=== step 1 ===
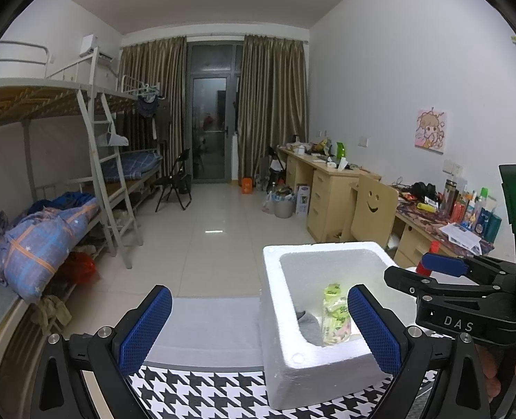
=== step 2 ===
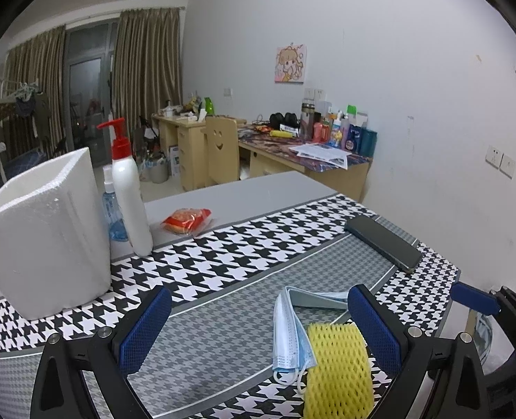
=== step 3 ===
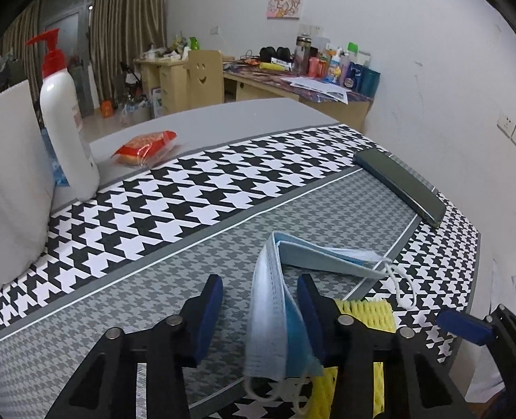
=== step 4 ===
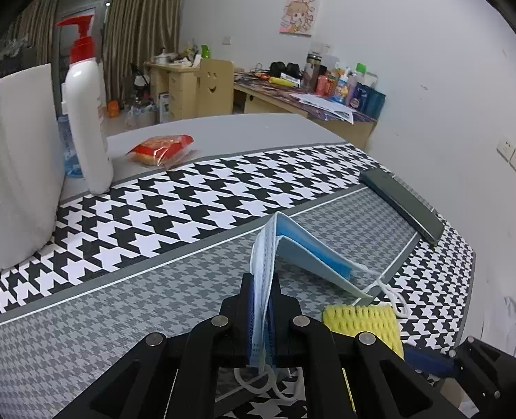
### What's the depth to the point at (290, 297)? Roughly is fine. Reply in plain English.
From where the picture was taken, the point at (290, 297) is about 0.1 m away.

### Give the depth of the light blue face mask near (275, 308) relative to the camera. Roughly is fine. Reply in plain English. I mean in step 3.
Along the camera's viewing axis, the light blue face mask near (275, 308) is 0.1 m out.

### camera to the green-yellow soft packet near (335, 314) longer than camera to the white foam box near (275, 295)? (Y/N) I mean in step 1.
Y.

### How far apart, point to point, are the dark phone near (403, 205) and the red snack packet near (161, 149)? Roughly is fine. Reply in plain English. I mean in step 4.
The Euclidean distance from the dark phone near (403, 205) to the red snack packet near (161, 149) measures 0.3 m.

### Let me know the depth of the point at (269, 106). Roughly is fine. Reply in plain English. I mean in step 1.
The range from the camera to the point at (269, 106) is 3.3 m.

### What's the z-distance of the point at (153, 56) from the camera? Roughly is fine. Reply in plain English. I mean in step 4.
The point at (153, 56) appears at a camera distance of 2.4 m.

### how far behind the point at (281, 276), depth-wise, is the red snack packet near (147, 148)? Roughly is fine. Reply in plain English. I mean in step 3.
The offset in depth of the red snack packet near (147, 148) relative to the point at (281, 276) is 0.1 m.

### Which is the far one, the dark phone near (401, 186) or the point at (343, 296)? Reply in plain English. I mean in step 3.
Between the dark phone near (401, 186) and the point at (343, 296), the more distant from the lens is the dark phone near (401, 186).

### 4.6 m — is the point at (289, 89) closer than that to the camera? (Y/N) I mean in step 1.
Y.

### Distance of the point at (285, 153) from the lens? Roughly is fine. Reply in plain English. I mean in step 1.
The camera is separated from the point at (285, 153) by 3.0 m.

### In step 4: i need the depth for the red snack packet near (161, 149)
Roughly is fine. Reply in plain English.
The camera is separated from the red snack packet near (161, 149) by 0.2 m.

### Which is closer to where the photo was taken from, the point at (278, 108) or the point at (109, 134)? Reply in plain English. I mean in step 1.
Looking at the point at (278, 108) and the point at (109, 134), the camera sits closer to the point at (109, 134).

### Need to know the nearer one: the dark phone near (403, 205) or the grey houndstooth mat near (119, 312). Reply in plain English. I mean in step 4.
When the dark phone near (403, 205) and the grey houndstooth mat near (119, 312) are compared by distance to the camera, the closer is the grey houndstooth mat.

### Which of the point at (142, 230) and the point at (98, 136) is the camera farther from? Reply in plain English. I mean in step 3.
Between the point at (142, 230) and the point at (98, 136), the more distant from the lens is the point at (98, 136).

